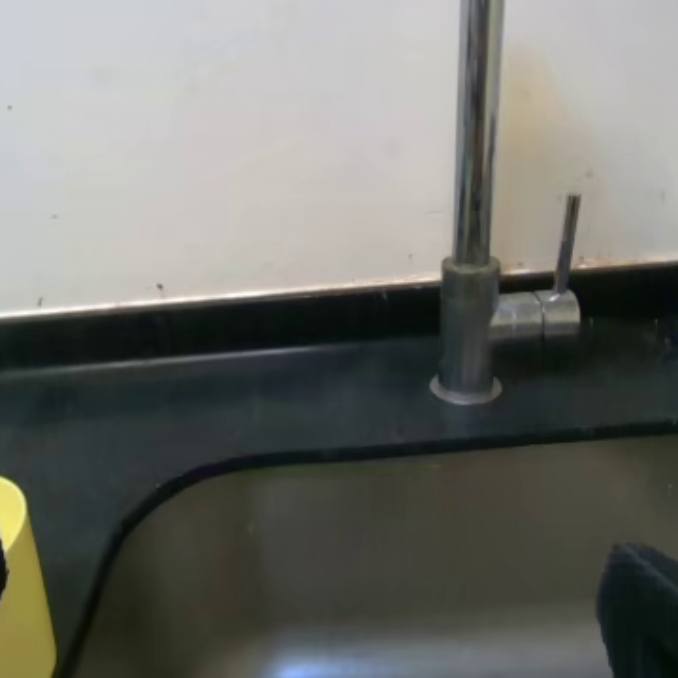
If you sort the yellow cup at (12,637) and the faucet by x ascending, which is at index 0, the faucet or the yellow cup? the yellow cup
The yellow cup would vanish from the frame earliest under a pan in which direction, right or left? right
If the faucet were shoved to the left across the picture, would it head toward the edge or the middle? the middle
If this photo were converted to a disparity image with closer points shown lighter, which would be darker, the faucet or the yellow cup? the faucet
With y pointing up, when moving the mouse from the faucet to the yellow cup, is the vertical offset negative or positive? negative
